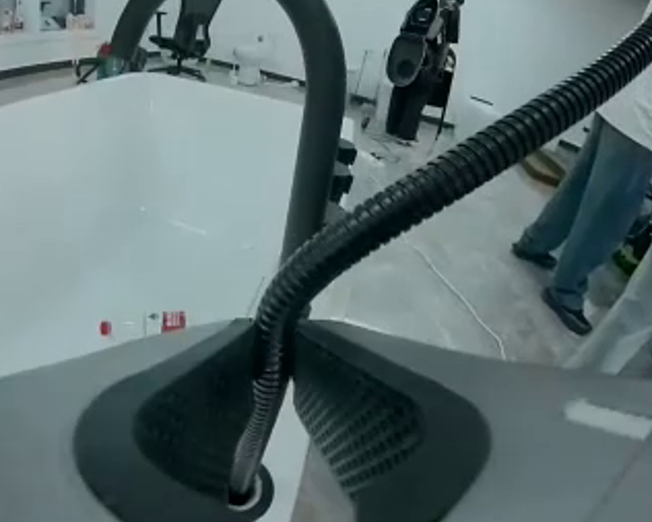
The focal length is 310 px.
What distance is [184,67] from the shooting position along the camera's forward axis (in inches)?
103.59

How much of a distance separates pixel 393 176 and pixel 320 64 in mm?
2009

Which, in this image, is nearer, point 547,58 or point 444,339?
point 444,339

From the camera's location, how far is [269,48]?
3.19 m

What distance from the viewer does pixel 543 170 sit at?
2926mm

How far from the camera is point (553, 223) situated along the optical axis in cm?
145.5

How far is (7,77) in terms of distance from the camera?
1577mm

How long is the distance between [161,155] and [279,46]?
3.38 meters

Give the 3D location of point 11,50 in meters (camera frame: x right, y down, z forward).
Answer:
(-2.857, -1.731, 1.481)

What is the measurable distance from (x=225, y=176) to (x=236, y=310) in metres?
0.40

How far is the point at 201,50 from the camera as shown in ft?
7.91

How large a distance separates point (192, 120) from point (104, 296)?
1.860 feet

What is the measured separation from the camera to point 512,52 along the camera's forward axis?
293.4cm

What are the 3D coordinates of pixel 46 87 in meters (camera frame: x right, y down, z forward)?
(-2.383, -1.345, 1.698)

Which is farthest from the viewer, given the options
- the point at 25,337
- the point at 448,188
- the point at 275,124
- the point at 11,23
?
the point at 11,23

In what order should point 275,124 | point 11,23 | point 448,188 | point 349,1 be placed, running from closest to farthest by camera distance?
point 448,188
point 275,124
point 11,23
point 349,1

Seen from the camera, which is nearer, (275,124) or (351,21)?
(275,124)

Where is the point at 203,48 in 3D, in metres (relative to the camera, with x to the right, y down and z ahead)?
(-1.182, -2.071, 2.415)

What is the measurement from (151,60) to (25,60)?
4.849 ft

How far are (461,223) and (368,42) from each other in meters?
2.73

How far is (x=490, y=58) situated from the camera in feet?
9.95

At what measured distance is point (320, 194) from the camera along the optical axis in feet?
0.60
